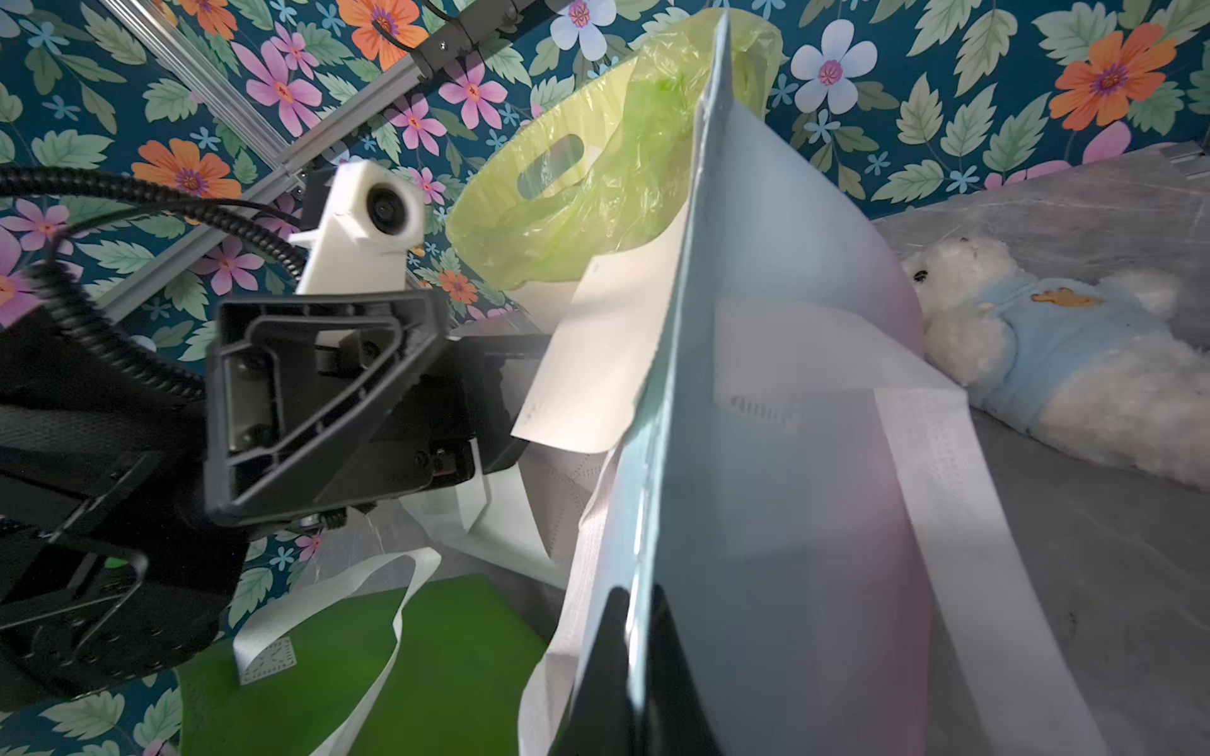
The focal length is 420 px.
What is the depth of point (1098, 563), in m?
0.272
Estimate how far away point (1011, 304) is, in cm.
30.3
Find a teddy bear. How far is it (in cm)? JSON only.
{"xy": [1065, 355], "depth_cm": 26.6}
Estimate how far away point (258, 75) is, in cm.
65.4
